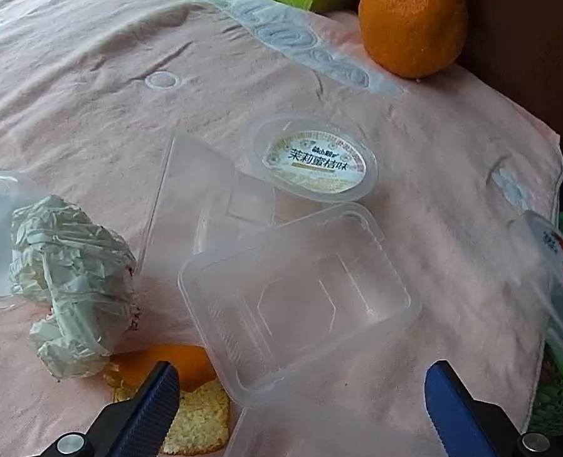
Work out how far the surface at (x=248, y=179) is from the camera's viewpoint. Say it as you would aloud.
twenty-two centimetres

Quick sanity check: the surface at (x=33, y=174) more than 8.9 centimetres out from the camera?
yes

From where this photo was taken, how far away is the surface at (x=313, y=427)? Say it as you would aloud.
fourteen centimetres

checking depth order, the surface at (x=261, y=202) or the surface at (x=496, y=440) nearer the camera?
the surface at (x=496, y=440)

So is the surface at (x=178, y=308) further from the camera than 31 centimetres, would you say?
no

Find the real distance, not the image one, between the surface at (x=178, y=308) and the surface at (x=313, y=427). Say it as you would aloud.
eight centimetres

